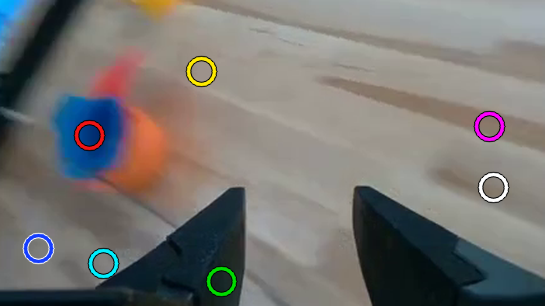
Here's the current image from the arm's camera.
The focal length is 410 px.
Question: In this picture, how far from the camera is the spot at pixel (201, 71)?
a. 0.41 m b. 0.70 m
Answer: a. 0.41 m

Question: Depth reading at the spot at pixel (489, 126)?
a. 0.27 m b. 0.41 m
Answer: a. 0.27 m

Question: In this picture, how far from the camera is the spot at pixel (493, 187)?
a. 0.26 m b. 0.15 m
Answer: a. 0.26 m

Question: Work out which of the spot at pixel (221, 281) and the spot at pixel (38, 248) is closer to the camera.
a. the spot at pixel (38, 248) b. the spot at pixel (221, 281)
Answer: b. the spot at pixel (221, 281)

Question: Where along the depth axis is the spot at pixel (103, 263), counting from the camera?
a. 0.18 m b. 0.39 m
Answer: b. 0.39 m

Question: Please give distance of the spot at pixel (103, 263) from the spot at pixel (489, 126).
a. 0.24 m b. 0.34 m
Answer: b. 0.34 m

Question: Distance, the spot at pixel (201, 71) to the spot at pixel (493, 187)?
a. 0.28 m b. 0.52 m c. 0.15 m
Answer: a. 0.28 m

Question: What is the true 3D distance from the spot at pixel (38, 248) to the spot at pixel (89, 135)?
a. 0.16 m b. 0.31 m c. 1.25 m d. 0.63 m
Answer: a. 0.16 m

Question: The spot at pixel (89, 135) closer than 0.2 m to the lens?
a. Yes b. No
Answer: b. No

